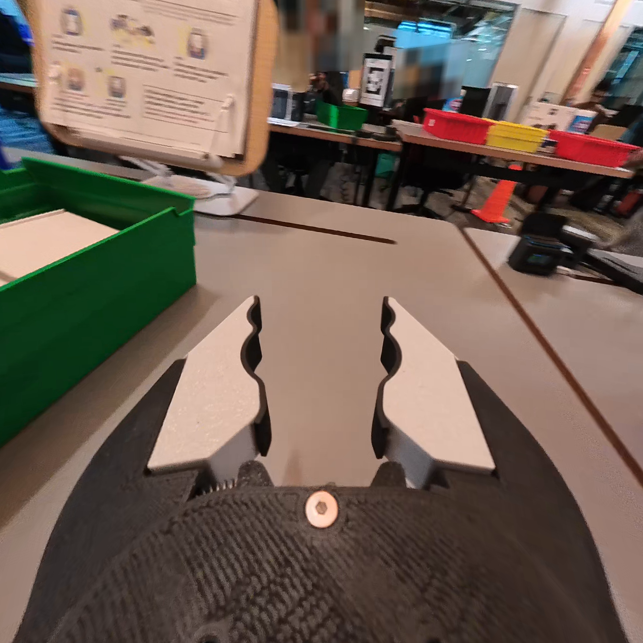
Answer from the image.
* **closer one (the spot at (112, 285), the spot at (613, 336)):** the spot at (112, 285)
* **front-most of the spot at (496, 24), the bare grey counter @ (330, 264):** the bare grey counter @ (330, 264)
* **true distance the bare grey counter @ (330, 264) to the spot at (475, 160):** 1680 mm
